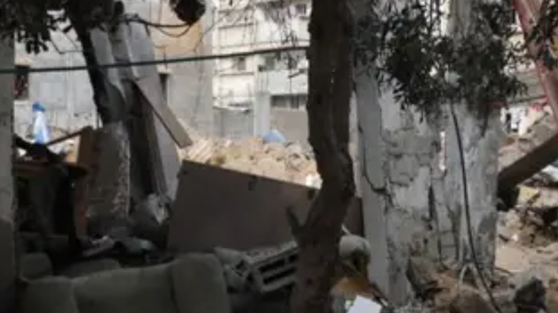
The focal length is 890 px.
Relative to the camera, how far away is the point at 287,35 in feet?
18.3

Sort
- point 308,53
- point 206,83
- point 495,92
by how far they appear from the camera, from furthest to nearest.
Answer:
point 206,83, point 495,92, point 308,53

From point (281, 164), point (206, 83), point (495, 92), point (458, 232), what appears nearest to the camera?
point (495, 92)

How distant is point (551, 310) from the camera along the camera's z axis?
24.4ft

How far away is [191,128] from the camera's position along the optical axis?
75.7 ft

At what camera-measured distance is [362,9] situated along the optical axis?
19.3 feet

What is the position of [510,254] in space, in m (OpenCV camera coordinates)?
(2.99, 1.26, 11.22)

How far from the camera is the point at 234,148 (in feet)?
64.1

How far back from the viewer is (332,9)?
14.4ft

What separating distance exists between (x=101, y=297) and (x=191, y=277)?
50 cm

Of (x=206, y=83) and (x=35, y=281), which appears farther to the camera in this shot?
(x=206, y=83)

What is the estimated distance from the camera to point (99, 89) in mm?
10665

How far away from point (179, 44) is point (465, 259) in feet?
34.2

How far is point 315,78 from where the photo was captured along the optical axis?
4.54 metres

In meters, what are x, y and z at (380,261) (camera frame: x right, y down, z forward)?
(0.87, 0.91, 7.58)

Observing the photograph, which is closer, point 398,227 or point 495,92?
point 495,92

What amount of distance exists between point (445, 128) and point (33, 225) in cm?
418

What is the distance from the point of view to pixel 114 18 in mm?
4949

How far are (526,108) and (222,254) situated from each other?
13.6 meters

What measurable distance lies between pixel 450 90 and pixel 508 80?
1.36ft

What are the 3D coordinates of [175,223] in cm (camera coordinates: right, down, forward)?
(-80, 53, 702)

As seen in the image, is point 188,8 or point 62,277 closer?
point 62,277

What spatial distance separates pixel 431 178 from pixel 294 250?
3179 mm
